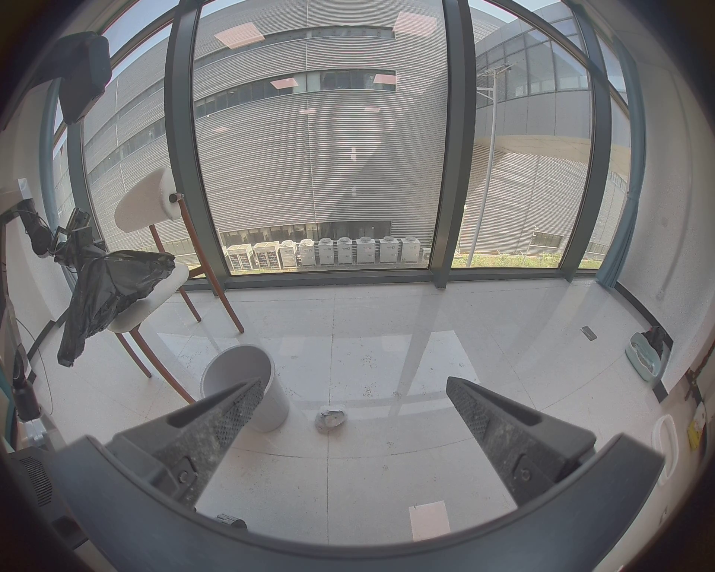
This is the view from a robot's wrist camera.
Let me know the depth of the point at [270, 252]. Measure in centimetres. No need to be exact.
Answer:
114 cm, roughly.
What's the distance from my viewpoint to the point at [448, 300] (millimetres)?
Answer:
The point at [448, 300] sits about 1055 mm away.
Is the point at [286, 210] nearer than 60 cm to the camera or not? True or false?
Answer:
false
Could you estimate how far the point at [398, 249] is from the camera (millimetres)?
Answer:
1173 mm or so.
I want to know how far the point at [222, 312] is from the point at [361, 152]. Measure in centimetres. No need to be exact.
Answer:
Around 116 cm, point to point.
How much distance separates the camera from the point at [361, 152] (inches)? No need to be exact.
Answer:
Looks like 34 in.
